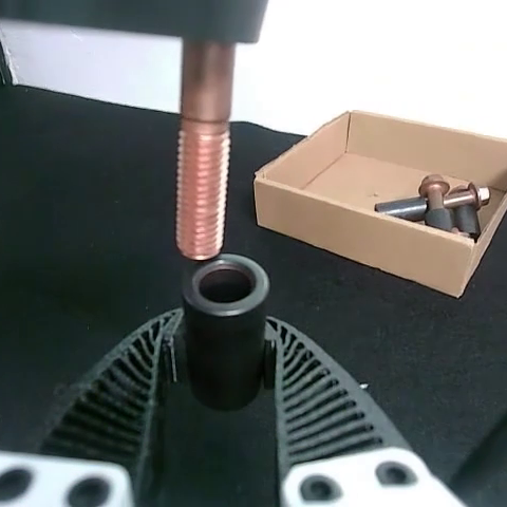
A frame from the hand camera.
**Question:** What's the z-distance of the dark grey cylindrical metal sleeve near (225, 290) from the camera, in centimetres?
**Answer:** Estimated at 11.7 cm.

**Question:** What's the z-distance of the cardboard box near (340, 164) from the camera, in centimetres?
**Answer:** Estimated at 43.5 cm.

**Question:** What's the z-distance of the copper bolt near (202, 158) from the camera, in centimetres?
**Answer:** Estimated at 8.1 cm.

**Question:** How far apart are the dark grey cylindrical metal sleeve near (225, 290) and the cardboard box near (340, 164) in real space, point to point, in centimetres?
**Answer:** roughly 34.4 cm

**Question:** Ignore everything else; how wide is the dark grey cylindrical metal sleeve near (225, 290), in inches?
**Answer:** 0.7 in wide.

